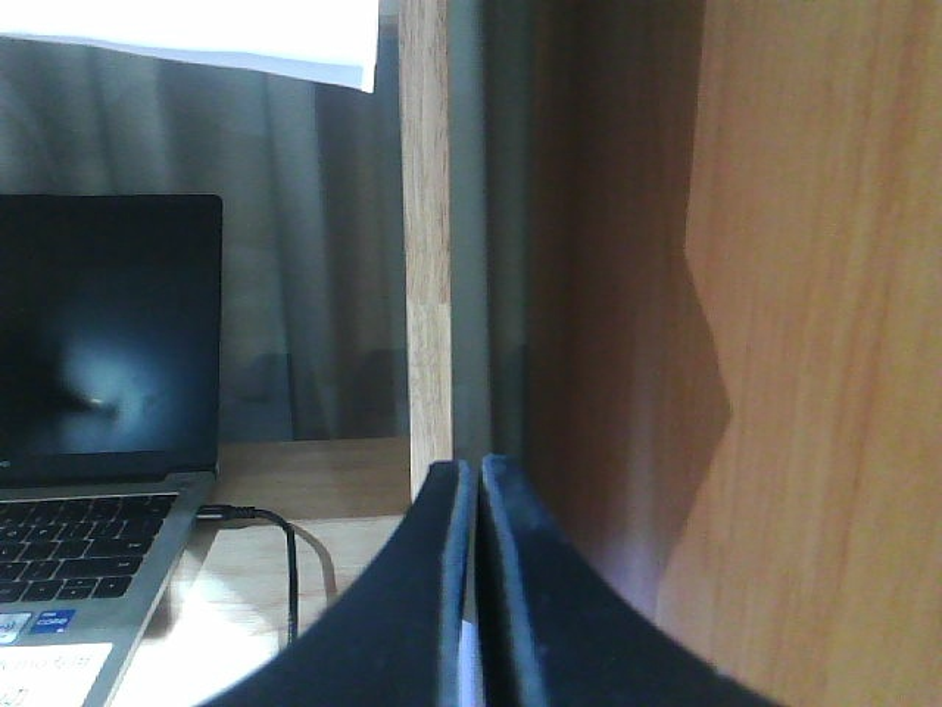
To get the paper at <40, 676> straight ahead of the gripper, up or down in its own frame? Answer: Go down.
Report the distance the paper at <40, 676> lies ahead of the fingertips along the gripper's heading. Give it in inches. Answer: 6.6 inches.
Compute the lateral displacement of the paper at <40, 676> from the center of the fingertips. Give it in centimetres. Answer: That's 20.6 centimetres to the left.
